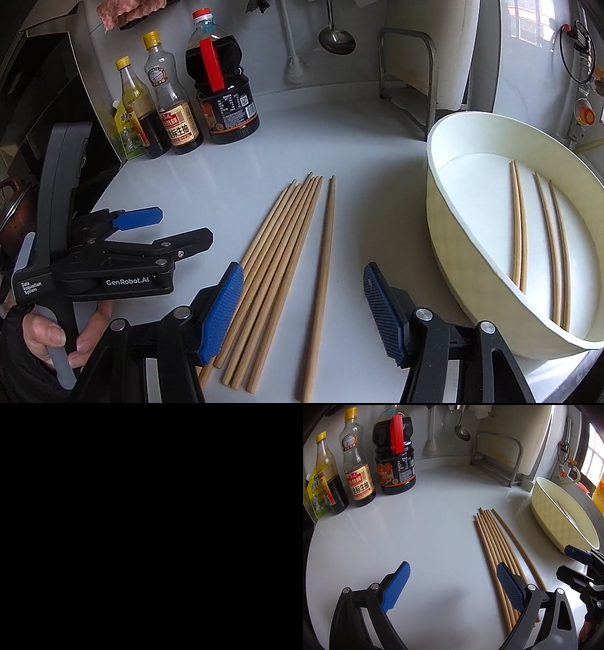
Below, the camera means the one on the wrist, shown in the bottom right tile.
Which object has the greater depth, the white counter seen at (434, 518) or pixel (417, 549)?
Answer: white counter seen at (434, 518)
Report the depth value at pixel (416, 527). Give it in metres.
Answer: 0.195
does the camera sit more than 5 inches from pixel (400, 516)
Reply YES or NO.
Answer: YES
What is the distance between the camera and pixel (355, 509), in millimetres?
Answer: 216
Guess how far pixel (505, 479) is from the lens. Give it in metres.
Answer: 0.341
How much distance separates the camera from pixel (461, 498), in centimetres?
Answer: 26.3
